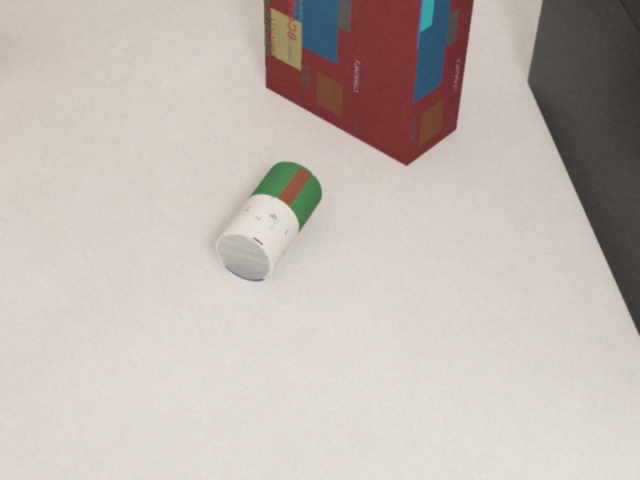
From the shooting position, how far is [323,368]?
39.0 cm

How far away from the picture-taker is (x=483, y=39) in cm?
56.0

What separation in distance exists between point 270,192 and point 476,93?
0.15 m

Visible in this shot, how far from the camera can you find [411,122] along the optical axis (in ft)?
1.51

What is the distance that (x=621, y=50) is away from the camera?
1.325 feet

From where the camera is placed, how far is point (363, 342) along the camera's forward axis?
15.76 inches

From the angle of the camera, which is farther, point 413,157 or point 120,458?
point 413,157

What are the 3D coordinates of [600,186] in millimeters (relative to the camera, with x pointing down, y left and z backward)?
(-23, -119, -436)

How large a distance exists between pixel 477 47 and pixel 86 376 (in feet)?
0.94

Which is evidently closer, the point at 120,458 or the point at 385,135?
the point at 120,458

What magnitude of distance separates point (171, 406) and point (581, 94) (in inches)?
8.83

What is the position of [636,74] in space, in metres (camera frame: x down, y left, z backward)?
(-0.063, -0.121, -0.391)

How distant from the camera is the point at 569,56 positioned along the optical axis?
18.26 inches

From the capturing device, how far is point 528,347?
15.74 inches

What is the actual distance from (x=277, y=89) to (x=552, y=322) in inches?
7.50

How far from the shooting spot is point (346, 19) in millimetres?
455

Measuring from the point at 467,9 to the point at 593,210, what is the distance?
0.341 ft

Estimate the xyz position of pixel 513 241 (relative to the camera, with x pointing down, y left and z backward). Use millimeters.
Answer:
(1, -84, -443)

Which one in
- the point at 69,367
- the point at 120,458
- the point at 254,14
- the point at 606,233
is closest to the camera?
the point at 120,458

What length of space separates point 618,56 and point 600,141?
1.58 inches

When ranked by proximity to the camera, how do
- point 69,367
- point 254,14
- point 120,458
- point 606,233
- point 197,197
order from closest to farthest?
point 120,458 < point 69,367 < point 606,233 < point 197,197 < point 254,14

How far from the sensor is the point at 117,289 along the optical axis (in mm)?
419
